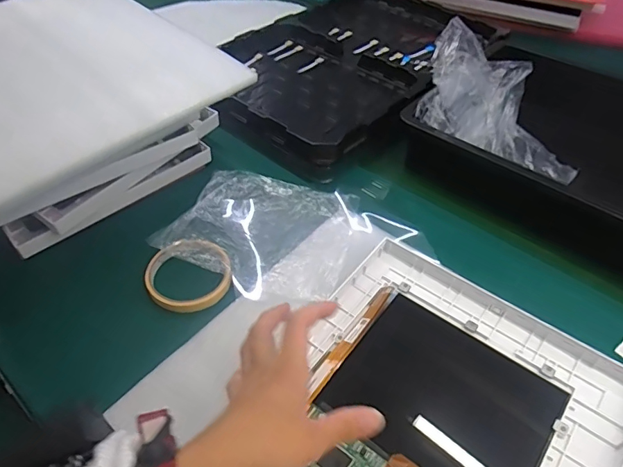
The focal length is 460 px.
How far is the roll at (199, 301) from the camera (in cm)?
48.6
